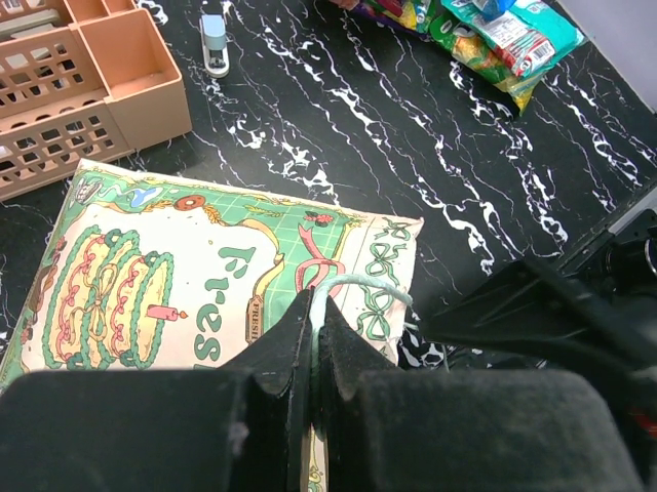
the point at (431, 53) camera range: 532 millimeters.
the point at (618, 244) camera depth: 495 millimeters.
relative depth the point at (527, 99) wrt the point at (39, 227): 136 millimeters.
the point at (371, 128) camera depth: 485 millimeters.
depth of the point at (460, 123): 513 millimeters.
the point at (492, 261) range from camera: 472 millimeters.
